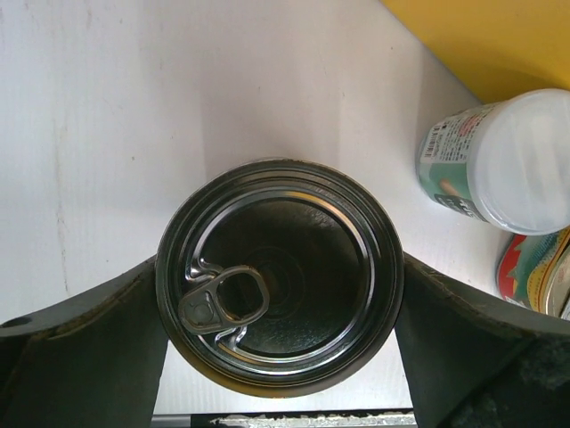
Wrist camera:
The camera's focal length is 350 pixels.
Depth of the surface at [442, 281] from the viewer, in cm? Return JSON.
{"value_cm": 10.4}
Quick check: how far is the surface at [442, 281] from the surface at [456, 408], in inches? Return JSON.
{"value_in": 1.3}
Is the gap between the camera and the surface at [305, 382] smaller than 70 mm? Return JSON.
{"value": false}
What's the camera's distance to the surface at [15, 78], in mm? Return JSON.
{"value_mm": 202}
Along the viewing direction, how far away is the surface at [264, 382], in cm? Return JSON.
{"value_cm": 11.8}
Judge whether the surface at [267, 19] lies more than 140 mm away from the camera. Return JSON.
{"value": true}
